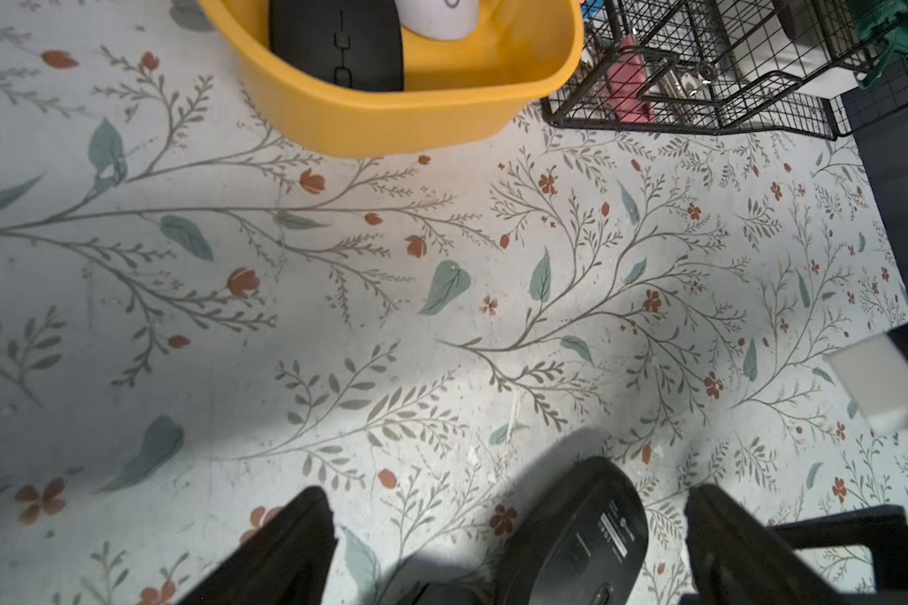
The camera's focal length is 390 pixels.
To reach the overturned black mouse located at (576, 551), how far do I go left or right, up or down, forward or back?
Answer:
Right: 3.2 cm, down: 9.0 cm and forward: 4.2 cm.
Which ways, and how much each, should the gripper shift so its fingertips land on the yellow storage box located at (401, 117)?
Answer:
Left: 4.1 cm, up: 7.3 cm and forward: 10.3 cm.
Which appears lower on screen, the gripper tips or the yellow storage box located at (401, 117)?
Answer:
The gripper tips.
